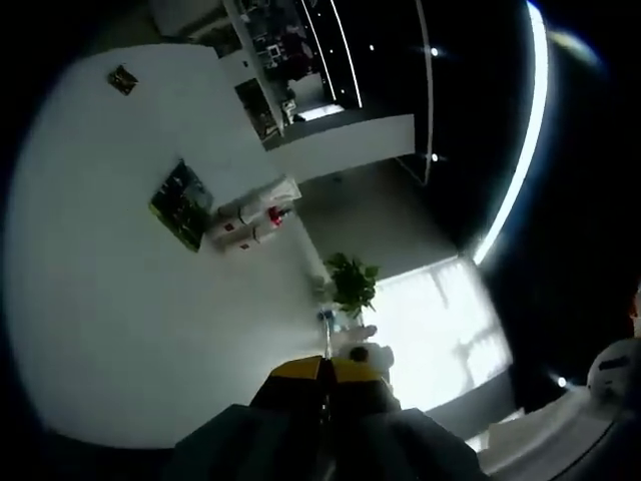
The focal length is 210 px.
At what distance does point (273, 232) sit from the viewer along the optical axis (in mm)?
391

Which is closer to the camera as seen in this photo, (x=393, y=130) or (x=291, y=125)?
(x=393, y=130)

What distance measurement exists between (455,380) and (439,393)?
244 mm

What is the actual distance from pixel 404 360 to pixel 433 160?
106.66 inches

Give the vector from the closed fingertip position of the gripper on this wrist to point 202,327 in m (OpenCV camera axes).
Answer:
(-0.186, 0.047, 0.144)

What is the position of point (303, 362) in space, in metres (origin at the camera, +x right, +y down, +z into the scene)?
(-0.013, 0.053, 0.103)

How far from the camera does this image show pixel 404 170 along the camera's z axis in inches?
134.34

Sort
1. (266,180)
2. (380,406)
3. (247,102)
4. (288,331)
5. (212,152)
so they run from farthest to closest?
(247,102) → (266,180) → (288,331) → (212,152) → (380,406)

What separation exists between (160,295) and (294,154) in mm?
2719

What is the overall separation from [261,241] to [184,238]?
0.152 meters

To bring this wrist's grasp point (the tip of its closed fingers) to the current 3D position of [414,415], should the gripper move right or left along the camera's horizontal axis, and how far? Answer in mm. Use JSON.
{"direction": "right", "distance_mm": 32}

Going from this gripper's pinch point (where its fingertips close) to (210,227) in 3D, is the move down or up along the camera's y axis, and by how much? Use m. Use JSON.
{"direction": "up", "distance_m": 0.113}

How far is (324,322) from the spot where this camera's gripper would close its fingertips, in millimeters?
1063

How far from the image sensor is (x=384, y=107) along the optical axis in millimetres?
2396

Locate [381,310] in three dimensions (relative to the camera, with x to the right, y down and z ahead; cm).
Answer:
(63.7, 57.2, 244.8)

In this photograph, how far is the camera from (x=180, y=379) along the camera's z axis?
0.608 feet

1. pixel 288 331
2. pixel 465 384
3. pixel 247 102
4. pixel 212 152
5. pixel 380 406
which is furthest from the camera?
pixel 247 102

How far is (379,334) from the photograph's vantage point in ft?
7.598

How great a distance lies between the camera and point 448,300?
2.321m

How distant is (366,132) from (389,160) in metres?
1.393

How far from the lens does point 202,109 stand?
0.385 meters

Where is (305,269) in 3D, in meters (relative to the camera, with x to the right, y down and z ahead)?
(-0.119, 0.036, 1.142)

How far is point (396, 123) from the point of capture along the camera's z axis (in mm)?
2292

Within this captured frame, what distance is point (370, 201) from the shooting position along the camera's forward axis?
316.1 centimetres

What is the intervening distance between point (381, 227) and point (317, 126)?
65.82 inches

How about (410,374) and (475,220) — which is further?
(475,220)
